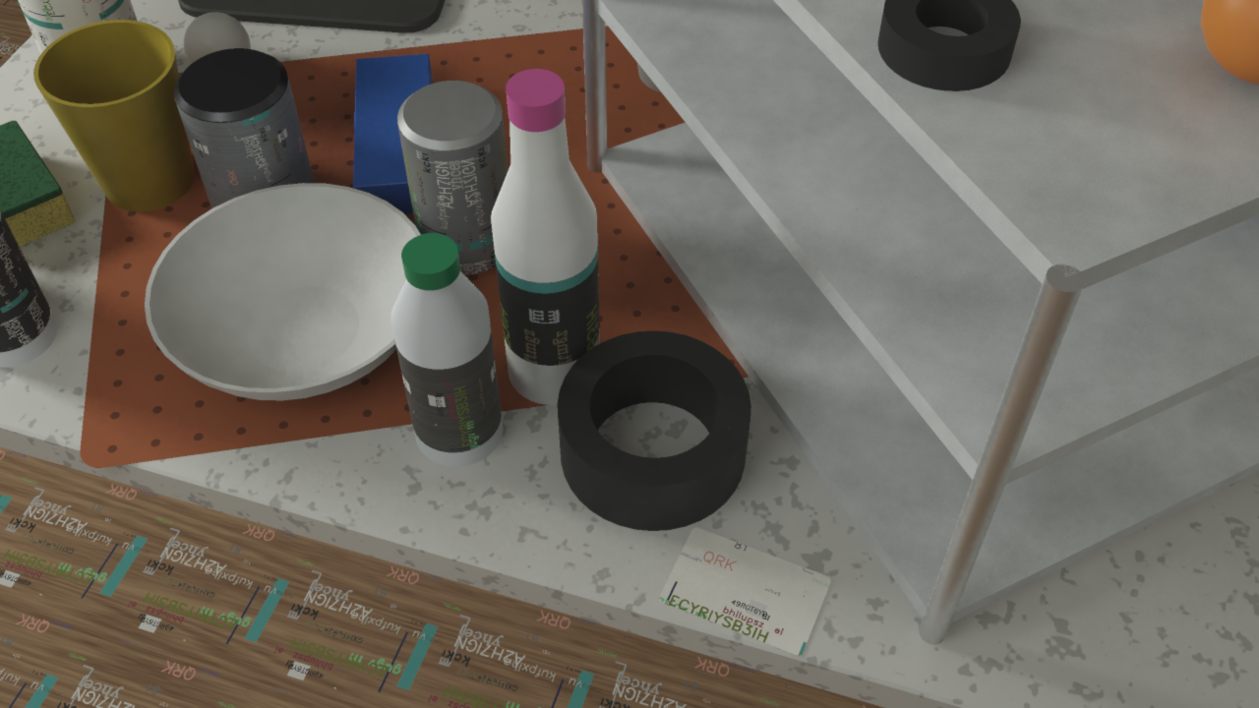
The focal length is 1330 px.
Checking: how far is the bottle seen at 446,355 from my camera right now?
about 0.733 metres
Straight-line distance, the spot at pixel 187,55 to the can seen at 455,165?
about 0.320 metres
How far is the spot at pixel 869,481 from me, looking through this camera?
about 0.794 metres
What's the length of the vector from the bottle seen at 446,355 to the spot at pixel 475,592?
about 1.139 metres
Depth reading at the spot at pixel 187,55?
about 1.023 metres
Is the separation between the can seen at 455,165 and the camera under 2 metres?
yes
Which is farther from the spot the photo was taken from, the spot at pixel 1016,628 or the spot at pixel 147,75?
the spot at pixel 147,75
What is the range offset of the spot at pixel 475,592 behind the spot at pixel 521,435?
about 0.988 metres
